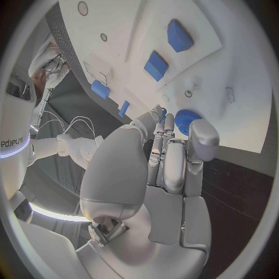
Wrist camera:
depth to the blue toothed disc seen at (186, 120): 12.5 cm.
the point at (103, 93) distance from lens: 22.1 cm.
the point at (114, 53) observed depth: 9.2 cm.
the point at (82, 68) depth: 19.0 cm.
